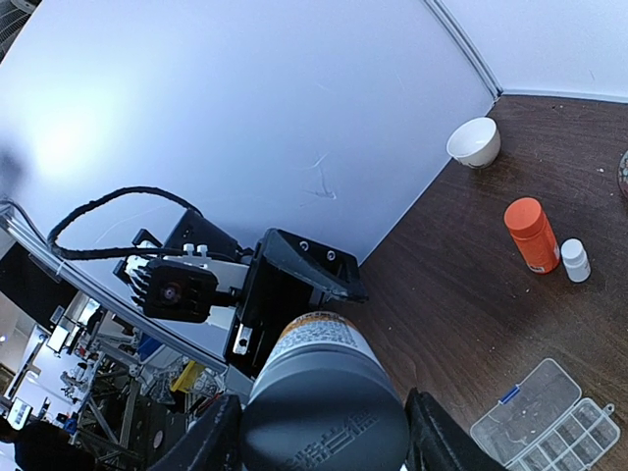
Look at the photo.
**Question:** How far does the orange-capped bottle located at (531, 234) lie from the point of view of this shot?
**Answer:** 34.5 cm

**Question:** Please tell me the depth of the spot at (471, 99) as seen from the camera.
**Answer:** 75.6 cm

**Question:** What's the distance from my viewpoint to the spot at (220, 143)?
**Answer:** 63.2 cm

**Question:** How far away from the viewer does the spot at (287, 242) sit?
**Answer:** 21.1 cm

